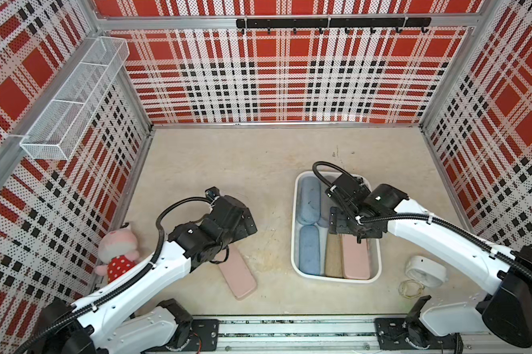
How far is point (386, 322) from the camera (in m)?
0.761
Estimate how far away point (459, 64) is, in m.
1.009
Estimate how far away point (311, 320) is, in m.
0.781
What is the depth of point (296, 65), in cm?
107.5
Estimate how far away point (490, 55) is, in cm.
89.9
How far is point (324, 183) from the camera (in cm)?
64.2
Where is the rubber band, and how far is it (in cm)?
(421, 287), 81.4 cm
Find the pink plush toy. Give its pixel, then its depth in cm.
(113, 244), 83.5 cm
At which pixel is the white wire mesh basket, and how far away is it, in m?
(56, 133), 0.698 m
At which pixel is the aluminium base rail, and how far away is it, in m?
(375, 341), 0.743 m
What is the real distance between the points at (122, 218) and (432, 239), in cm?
91.9
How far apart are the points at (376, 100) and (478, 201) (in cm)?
51.3
